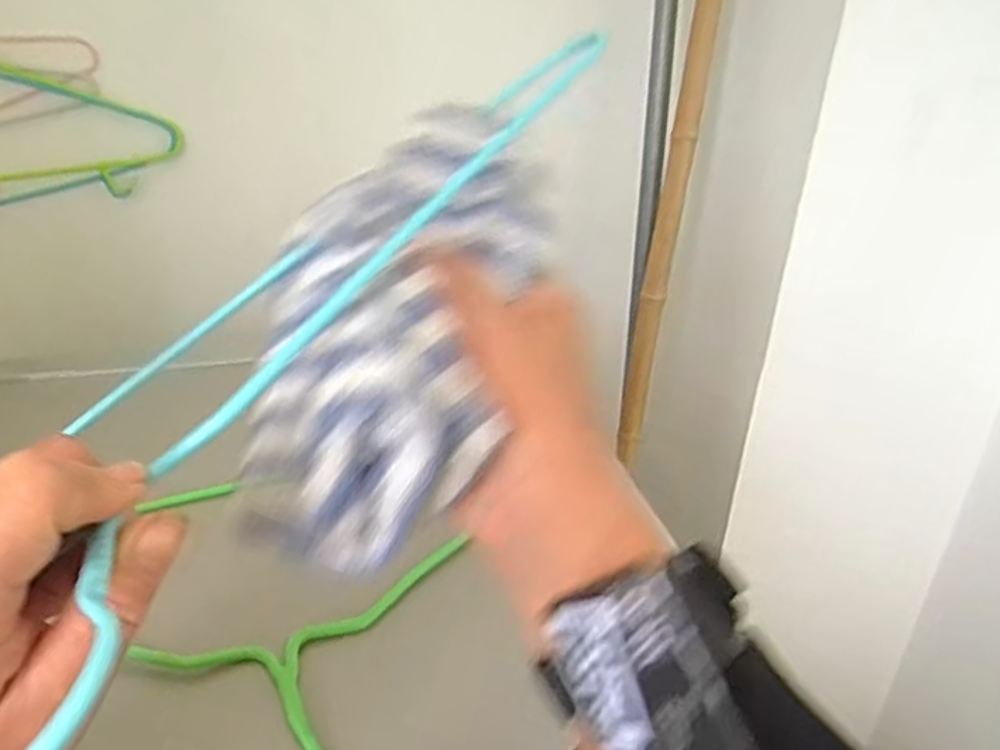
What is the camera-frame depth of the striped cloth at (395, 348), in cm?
29.4
